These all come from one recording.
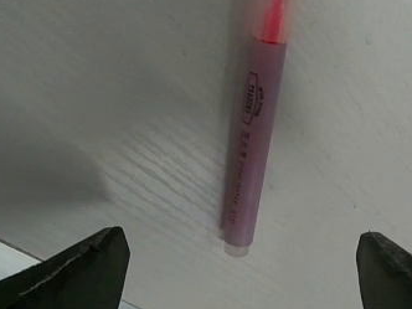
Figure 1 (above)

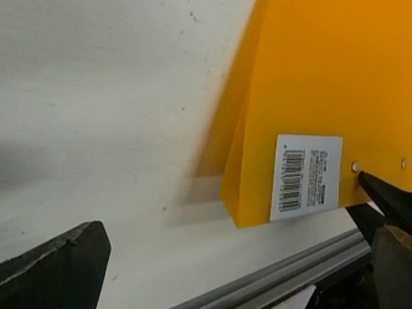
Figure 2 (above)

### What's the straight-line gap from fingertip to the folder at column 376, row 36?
My estimate: 19.6 centimeters.

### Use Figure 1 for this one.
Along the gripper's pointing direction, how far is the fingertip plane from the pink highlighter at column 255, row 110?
Approximately 3.5 centimeters.

